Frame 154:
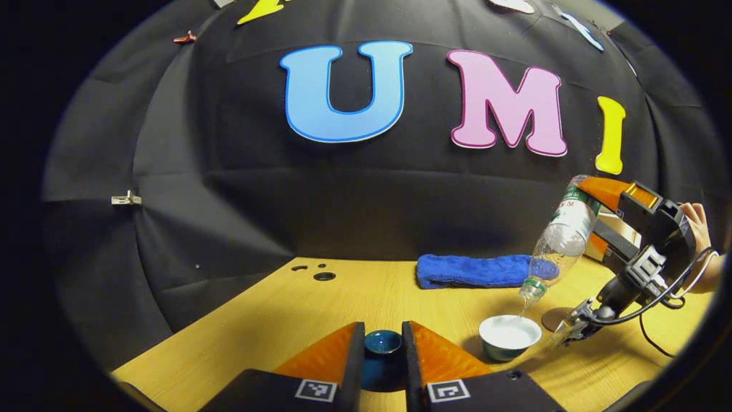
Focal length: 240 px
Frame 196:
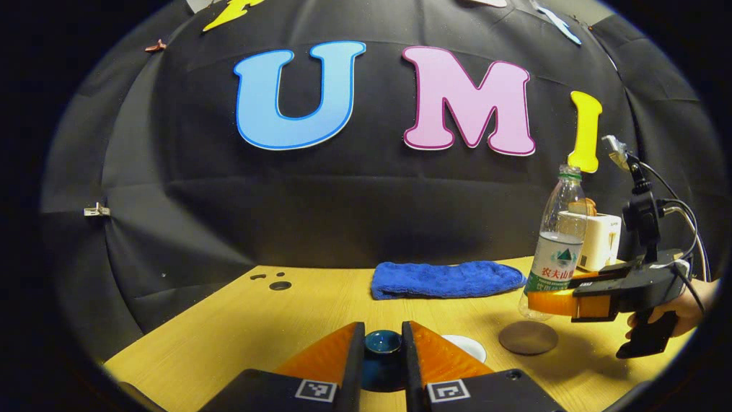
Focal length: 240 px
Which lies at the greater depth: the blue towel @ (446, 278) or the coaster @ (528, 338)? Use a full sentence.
Comparing how far the blue towel @ (446, 278) and the coaster @ (528, 338) are from the camera, the farther is the blue towel.
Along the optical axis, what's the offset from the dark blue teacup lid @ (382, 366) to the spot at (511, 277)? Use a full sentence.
Relative to the dark blue teacup lid @ (382, 366), the spot at (511, 277) is further back by 301 mm.
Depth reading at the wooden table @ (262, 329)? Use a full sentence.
Measured from the camera, the wooden table @ (262, 329) is 309 mm away.
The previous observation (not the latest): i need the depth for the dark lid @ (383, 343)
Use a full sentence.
The estimated depth of the dark lid @ (383, 343) from the camera is 111 mm.
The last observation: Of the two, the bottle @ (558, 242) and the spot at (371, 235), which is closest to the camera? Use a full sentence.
When the bottle @ (558, 242) and the spot at (371, 235) are compared by distance to the camera, the closer is the bottle @ (558, 242).
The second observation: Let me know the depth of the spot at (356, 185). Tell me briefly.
The depth at the spot at (356, 185) is 522 mm.
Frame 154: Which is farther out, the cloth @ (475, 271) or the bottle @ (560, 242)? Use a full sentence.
Of the two, the cloth @ (475, 271) and the bottle @ (560, 242), the farther is the cloth.
